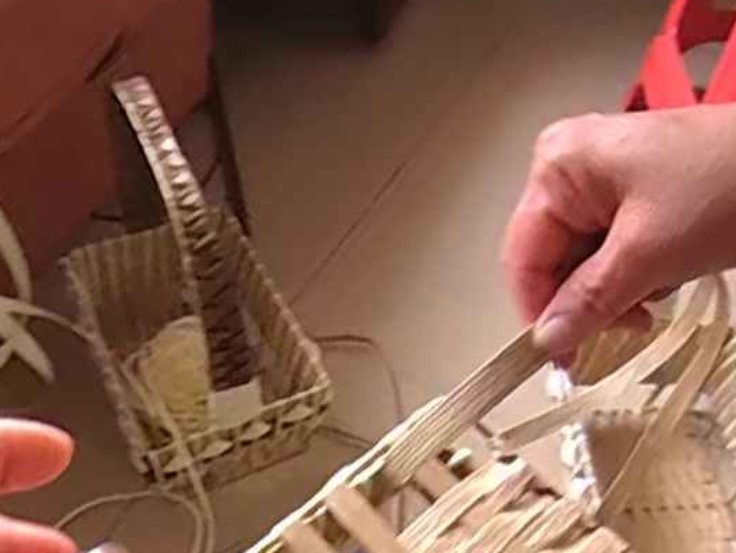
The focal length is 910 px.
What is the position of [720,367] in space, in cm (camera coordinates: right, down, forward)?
(44.2, 11.4, 115.5)

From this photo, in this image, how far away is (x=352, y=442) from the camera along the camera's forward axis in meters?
1.187

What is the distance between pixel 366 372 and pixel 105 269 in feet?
1.238

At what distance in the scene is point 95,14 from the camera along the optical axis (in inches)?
41.83

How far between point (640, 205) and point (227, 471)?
88.6 cm

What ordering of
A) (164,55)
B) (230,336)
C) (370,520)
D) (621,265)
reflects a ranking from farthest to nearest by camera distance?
(164,55) > (230,336) > (370,520) > (621,265)

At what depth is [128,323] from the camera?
124.8cm

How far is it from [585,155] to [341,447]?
0.911 m

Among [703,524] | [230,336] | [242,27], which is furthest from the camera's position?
[242,27]

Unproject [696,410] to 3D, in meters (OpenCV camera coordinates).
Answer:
(0.438, 0.178, 1.226)

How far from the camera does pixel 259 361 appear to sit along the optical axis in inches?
48.42

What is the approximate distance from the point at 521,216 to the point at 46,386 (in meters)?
0.863

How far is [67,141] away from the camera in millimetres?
1137

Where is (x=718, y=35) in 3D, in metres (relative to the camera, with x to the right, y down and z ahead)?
(0.584, -0.401, 1.544)

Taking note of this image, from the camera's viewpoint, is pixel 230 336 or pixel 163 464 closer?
pixel 230 336

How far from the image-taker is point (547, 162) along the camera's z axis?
32.5 cm

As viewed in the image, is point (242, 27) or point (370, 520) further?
point (242, 27)

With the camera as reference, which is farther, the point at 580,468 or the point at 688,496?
the point at 688,496

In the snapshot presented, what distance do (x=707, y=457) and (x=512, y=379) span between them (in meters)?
0.953

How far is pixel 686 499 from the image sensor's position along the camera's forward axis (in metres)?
1.140

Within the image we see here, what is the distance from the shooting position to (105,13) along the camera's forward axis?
42.20 inches

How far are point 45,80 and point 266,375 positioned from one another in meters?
0.463

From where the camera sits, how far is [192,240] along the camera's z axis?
2.781ft
